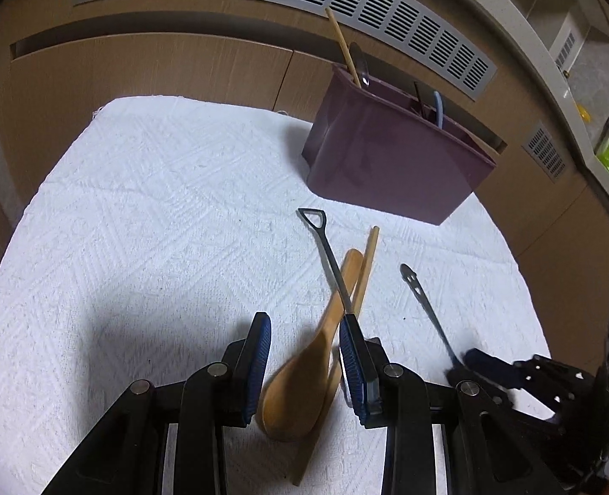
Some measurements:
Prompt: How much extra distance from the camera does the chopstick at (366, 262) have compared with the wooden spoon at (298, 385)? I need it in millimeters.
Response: Approx. 76 millimetres.

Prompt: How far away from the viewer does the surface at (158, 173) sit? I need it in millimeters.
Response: Approx. 183 millimetres.

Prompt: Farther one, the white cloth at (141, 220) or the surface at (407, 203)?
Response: The surface at (407, 203).

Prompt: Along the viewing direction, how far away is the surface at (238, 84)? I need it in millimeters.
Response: Approx. 272 millimetres.

